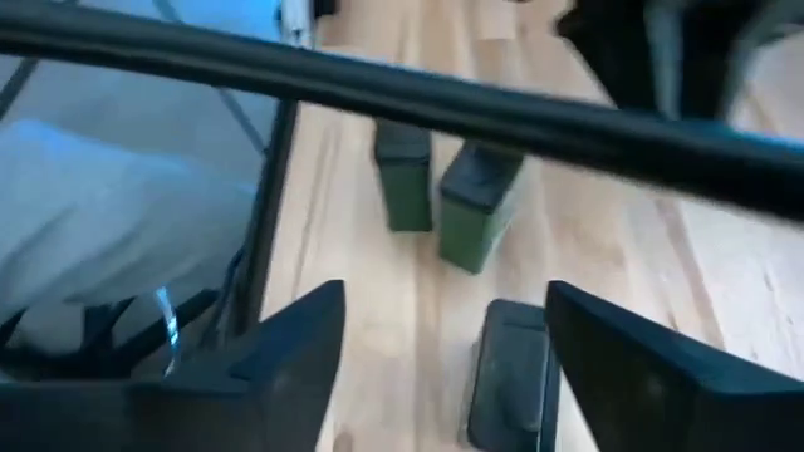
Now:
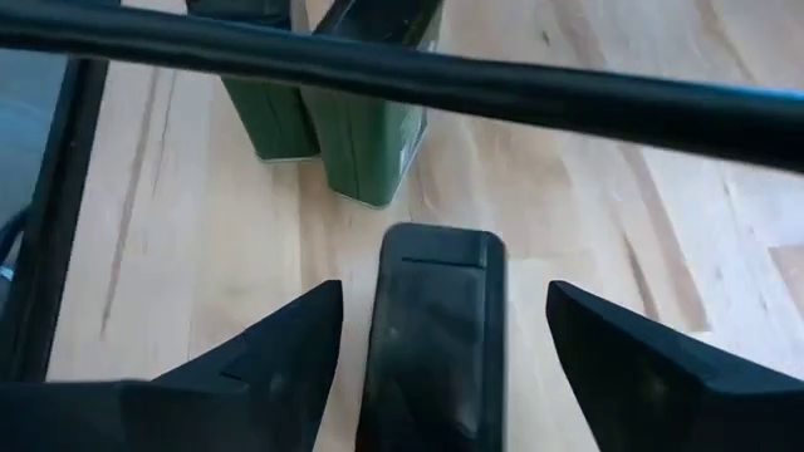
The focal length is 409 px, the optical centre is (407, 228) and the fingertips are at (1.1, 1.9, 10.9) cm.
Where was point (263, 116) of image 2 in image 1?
[396, 197]
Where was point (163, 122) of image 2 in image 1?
[325, 201]
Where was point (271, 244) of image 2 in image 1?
[395, 295]
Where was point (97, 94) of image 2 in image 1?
[282, 179]
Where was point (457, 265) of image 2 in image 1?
[532, 329]
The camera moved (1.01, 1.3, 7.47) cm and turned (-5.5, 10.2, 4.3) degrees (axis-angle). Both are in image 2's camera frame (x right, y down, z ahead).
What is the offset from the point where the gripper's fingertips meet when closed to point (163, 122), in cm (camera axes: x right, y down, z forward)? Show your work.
Match in image 1: (325, 201)
Lens distortion: small
Corrected for the turn = (325, 201) rotated by (5.5, -10.2, -4.3) degrees = (241, 168)
Shift in x = 241 - 163 = 78 px
Pixels from centre = 241 - 407 = -166 px
Depth = (focal length * move right - pixels from centre * move ahead) / shift = (409 * 1.01 - (-166) * 7.47) / 78 = (413.09 - (-1240.02)) / 78 = 1653.11 / 78 = 21.2 cm
Right of the camera ~ -12.8 cm
Down from the camera ~ -5.6 cm
From the fingertips = (right, down, depth) - fingertips = (-12.8, -5.6, 21.2) - (1.1, 1.9, 10.9) = (-13.9, -7.5, 10.3) cm
Is that point where the fingertips would close? no
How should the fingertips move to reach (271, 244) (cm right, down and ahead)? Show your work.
Match in image 1: (395, 295)
Lens distortion: small
Corrected for the turn = (395, 295) rotated by (5.5, -10.2, -4.3) degrees = (325, 260)
Shift in x = 325 - 271 = 54 px
Pixels from centre = 325 - 407 = -82 px
Depth = (focal length * move right - pixels from centre * move ahead) / shift = (409 * 1.01 - (-82) * 7.47) / 54 = (413.09 - (-612.54)) / 54 = 1025.63 / 54 = 19.0 cm
Right of the camera = (x - centre x) * depth / focal length = (271 - 407) * 19.0 / 409 = -6.3 cm
Down from the camera = (y - centre y) * depth / focal length = (244 - 228) * 19.0 / 409 = 0.7 cm
From the fingertips = (right, down, depth) - fingertips = (-6.3, 0.7, 19.0) - (1.1, 1.9, 10.9) = (-7.4, -1.2, 8.1) cm
Is that point where the fingertips would close? no
